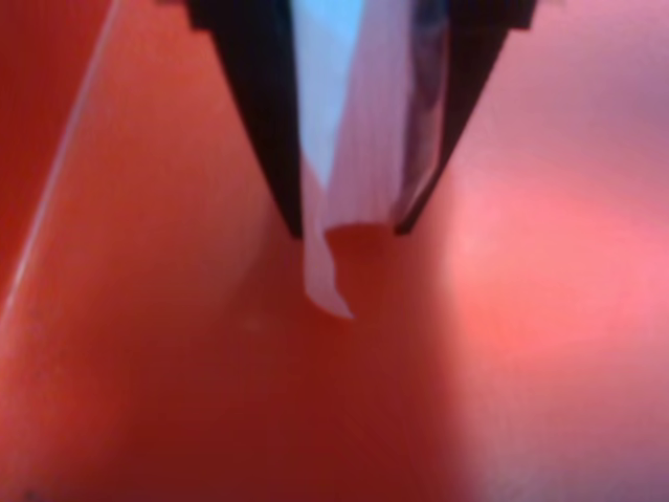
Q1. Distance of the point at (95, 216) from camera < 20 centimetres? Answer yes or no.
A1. yes

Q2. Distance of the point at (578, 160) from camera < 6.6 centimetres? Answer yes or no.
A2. no

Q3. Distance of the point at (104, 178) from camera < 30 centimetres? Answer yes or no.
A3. yes

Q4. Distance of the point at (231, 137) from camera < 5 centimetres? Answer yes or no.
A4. no

